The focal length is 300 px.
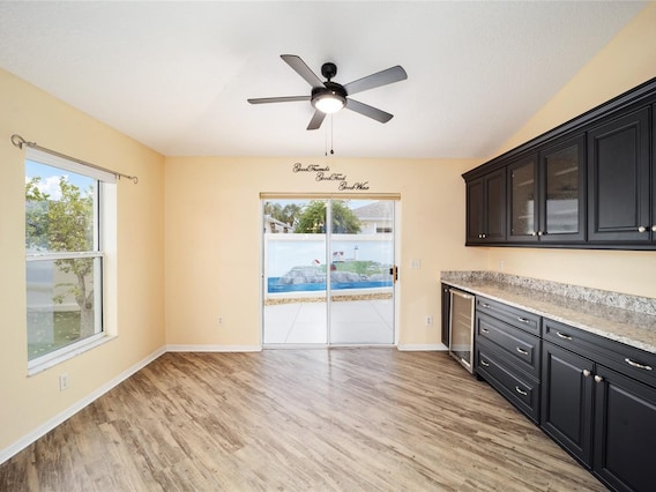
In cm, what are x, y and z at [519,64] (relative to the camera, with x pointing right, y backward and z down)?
(163, -250, -155)

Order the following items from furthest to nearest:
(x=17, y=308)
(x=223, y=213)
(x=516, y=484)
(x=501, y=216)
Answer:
(x=223, y=213) > (x=501, y=216) > (x=17, y=308) > (x=516, y=484)

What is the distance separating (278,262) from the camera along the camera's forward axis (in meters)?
4.30

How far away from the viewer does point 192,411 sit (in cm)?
260

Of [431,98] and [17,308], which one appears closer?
[17,308]

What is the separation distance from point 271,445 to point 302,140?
307 cm

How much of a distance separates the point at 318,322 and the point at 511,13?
4052mm

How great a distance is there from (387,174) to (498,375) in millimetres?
2662

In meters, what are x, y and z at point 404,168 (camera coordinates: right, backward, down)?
(1.05, -4.05, -1.07)

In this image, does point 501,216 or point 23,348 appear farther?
point 501,216

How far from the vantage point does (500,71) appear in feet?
8.41

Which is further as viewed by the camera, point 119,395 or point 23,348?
point 119,395

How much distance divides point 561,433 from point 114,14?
4086 mm

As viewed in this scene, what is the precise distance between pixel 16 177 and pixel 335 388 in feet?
10.1

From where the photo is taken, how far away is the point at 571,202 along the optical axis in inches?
93.0

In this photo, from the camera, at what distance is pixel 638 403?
1.54 m

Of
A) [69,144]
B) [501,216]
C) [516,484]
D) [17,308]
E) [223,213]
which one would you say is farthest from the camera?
[223,213]

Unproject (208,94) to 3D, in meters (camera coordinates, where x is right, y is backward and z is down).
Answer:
(-1.10, -2.74, -1.39)

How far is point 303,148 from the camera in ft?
12.4

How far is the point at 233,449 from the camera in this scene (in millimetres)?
2119

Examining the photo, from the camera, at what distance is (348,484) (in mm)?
1802

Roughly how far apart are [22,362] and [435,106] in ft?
13.4

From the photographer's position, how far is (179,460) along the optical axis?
203cm
